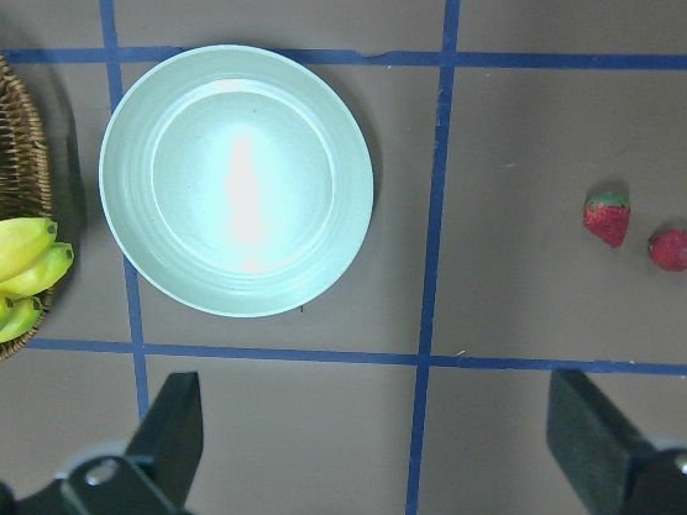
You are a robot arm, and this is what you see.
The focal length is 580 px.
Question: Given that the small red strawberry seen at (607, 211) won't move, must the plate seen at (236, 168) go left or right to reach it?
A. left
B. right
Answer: B

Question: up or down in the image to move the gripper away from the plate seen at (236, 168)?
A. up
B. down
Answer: B

